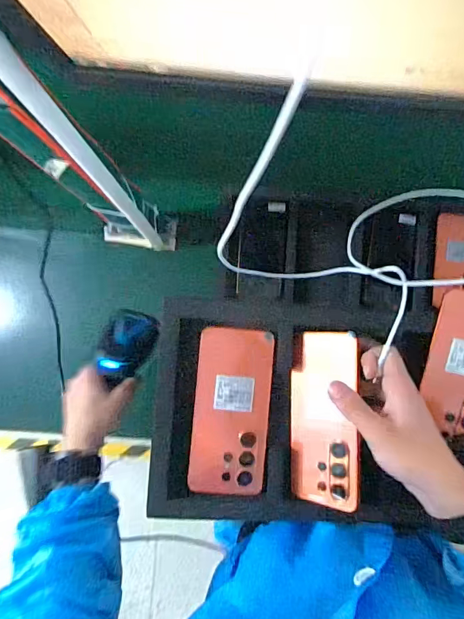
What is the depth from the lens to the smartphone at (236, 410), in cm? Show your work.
Edge pixels: (238, 328), (224, 495)
Actual size parallel to the image plane ≈ 17.7 cm
Size in pixels = √((238 − 224)² + (495 − 328)²) = 168 px
Focal length ≈ 410 px
Depth = focal length × actual size / size in pixels = 410 × 17.7 / 168 = 43.2 cm
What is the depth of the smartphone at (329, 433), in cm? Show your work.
Edge pixels: (325, 331), (325, 507)
Actual size parallel to the image plane ≈ 17.7 cm
Size in pixels = 507 − 331 = 176 px
Depth = focal length × actual size / size in pixels = 410 × 17.7 / 176 = 41.2 cm
